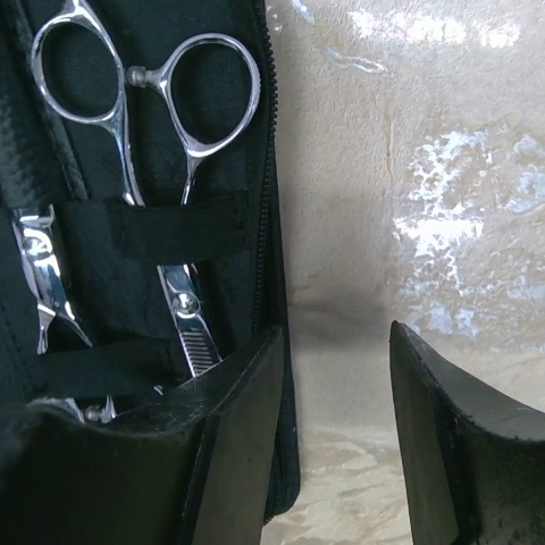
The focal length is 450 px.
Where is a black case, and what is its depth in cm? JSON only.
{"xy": [30, 158], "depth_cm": 11.9}
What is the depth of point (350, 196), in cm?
14.1
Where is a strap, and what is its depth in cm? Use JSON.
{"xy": [126, 368], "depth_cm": 14.6}
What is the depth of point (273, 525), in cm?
20.5
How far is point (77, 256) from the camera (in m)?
0.134
